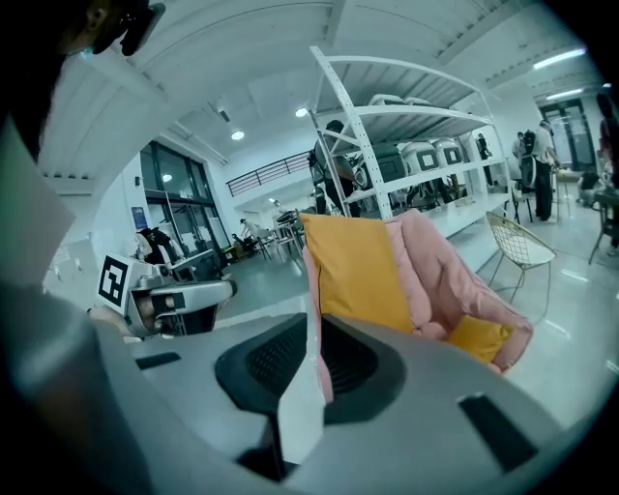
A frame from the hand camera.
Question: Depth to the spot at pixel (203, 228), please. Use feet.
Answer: 13.9 feet

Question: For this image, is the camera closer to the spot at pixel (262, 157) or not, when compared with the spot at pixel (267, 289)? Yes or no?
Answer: no

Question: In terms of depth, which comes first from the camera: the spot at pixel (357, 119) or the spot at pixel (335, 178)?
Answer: the spot at pixel (357, 119)

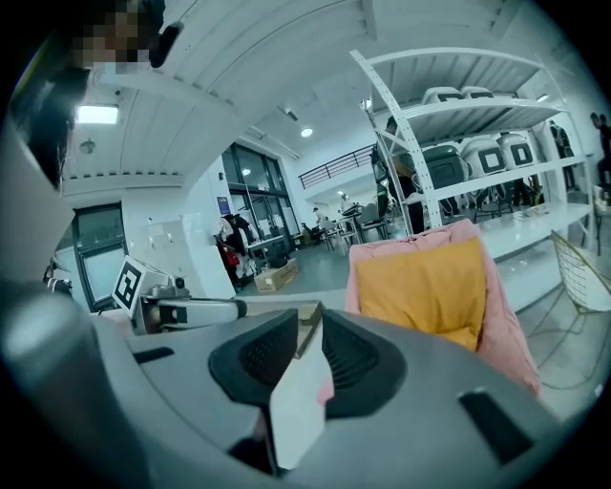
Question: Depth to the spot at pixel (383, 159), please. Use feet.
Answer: 4.3 feet

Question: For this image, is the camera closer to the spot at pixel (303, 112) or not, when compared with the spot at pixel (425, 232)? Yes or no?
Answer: no

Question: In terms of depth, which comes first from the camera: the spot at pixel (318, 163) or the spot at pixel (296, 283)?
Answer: the spot at pixel (296, 283)

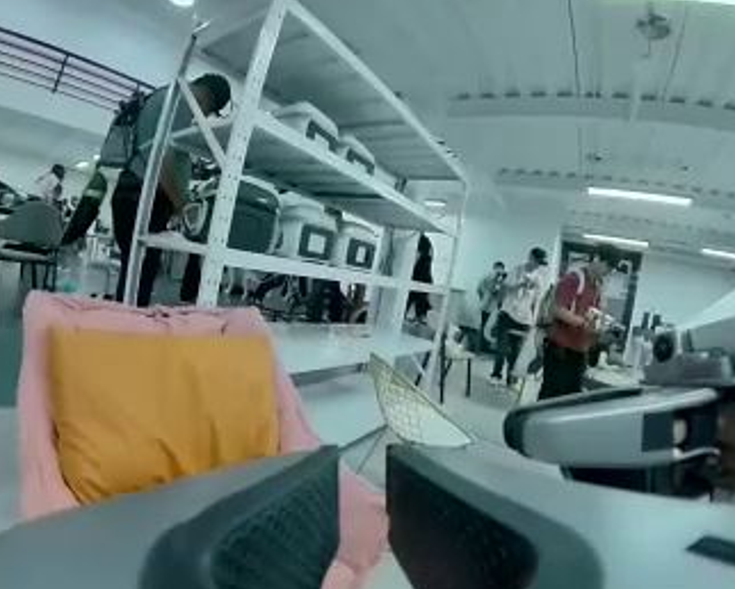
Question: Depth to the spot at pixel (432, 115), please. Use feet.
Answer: 10.2 feet

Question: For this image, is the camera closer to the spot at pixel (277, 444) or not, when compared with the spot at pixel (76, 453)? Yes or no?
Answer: no

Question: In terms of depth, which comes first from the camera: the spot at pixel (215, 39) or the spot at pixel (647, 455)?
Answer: the spot at pixel (647, 455)

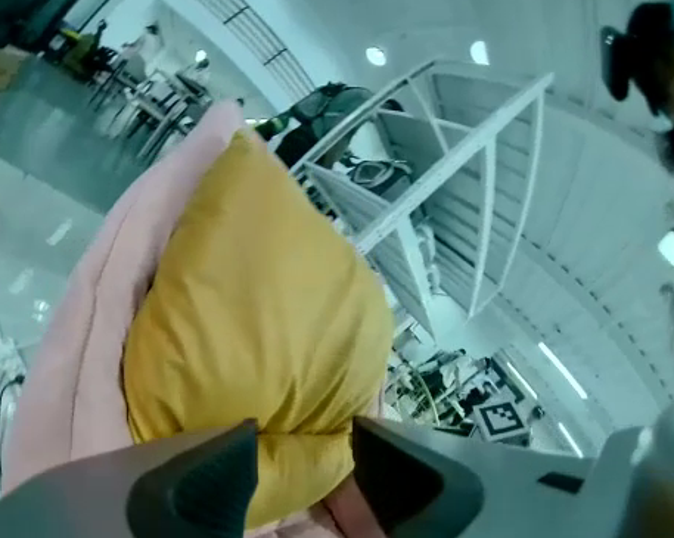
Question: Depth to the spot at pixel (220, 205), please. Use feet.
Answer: 0.6 feet

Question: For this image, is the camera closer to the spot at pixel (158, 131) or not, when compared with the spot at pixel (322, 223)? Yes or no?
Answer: no

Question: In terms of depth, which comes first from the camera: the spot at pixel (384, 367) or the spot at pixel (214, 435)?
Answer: the spot at pixel (214, 435)

